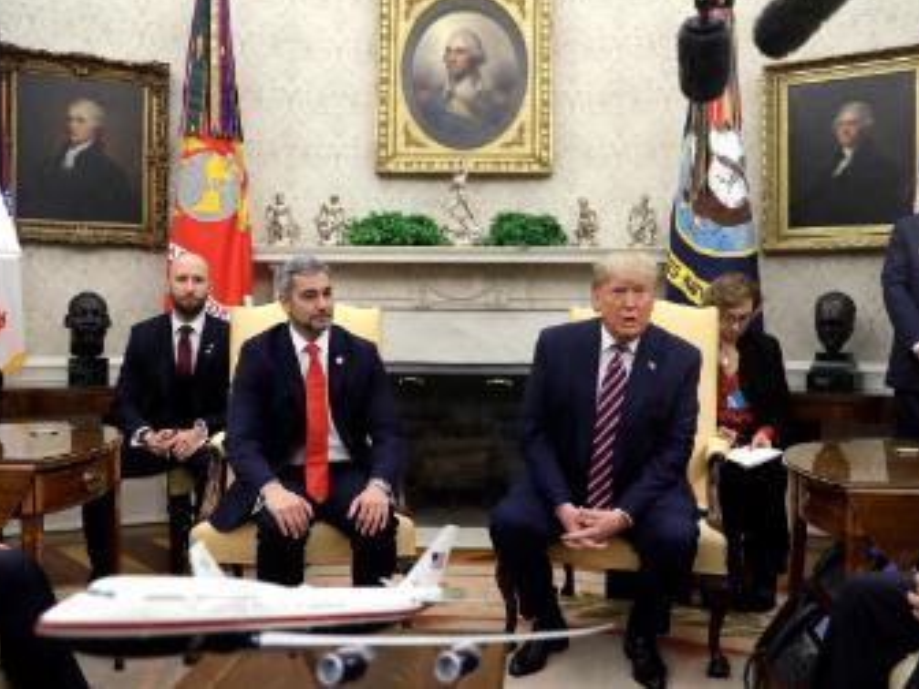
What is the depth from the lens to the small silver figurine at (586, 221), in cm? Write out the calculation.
Opposite edges: (585, 197), (580, 245)
Physical size across the line of sight ≈ 29.7 cm
Apparent size = √((585 - 580)² + (245 - 197)²) = 48 px
Focal length ≈ 1060 px
Distance = focal length × physical size / apparent size = 1060 × 29.7 / 48 = 655.9 cm
